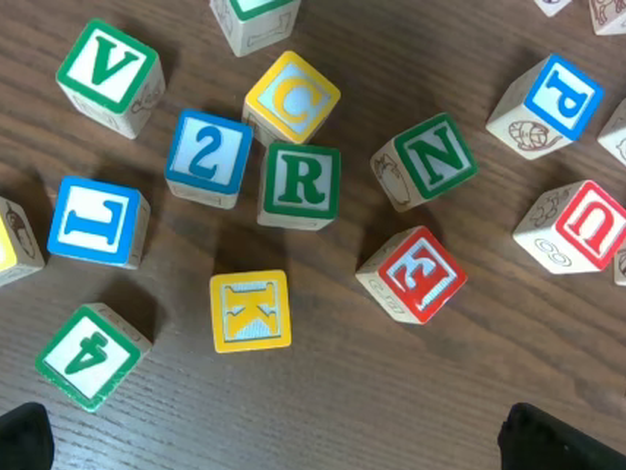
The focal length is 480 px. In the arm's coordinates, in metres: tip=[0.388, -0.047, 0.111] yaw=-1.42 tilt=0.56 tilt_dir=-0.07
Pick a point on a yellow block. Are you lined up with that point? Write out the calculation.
Yellow block: pixel (250, 322)
Spot straight below the gripper: (232, 363)
Error right in the picture ~ 0.005 m
Error up in the picture ~ 0.019 m
Picture right, in the arm's axes = (cos(yaw), sin(yaw)) = (cos(-1.42), sin(-1.42)) = (0.150, -0.989)
Picture up, in the arm's axes = (-sin(yaw), cos(yaw)) = (0.989, 0.150)
Move = error right * picture right + error up * picture up = 0.005 * (0.150, -0.989) + 0.019 * (0.989, 0.150) = (0.020, -0.002) m
Target = tip + move = (0.388, -0.047) + (0.020, -0.002) = (0.408, -0.049) m
Length of the move = sqrt(0.020**2 + (-0.002)**2) = 0.02010 m
Lined up (within 0.02 m)? 0.02010 >= 0.02, so no
